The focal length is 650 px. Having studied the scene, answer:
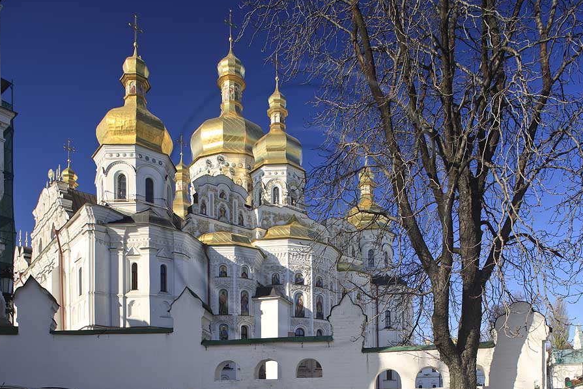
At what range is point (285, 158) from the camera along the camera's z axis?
50436mm

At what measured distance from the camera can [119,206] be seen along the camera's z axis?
37.7 m

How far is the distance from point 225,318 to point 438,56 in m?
31.2

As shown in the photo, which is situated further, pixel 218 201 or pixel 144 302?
pixel 218 201

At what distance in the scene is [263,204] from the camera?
160ft

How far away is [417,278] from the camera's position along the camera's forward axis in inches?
458

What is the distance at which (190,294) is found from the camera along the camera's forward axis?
1464 cm

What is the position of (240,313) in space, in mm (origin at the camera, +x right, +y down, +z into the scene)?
(-3111, 7260, 39494)

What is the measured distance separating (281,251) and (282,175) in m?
9.24

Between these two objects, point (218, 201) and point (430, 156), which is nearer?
point (430, 156)

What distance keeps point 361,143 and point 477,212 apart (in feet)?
7.62

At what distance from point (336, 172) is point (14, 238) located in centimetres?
3112

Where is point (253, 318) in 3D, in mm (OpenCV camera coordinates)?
(-2346, 7686, 40037)

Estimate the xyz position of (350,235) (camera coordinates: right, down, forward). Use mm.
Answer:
(999, 699, 10975)

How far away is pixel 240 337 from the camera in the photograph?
3944 centimetres

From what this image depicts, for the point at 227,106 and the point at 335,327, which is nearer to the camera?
the point at 335,327

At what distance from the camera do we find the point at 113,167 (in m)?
38.0

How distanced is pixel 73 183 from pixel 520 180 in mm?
46143

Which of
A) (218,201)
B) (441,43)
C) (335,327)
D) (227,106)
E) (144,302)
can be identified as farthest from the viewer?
(227,106)

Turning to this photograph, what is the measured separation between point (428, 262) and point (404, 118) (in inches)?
96.0

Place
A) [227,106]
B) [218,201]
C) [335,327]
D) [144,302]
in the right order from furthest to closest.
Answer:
[227,106], [218,201], [144,302], [335,327]

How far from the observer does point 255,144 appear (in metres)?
52.8

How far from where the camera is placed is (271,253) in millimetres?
42635
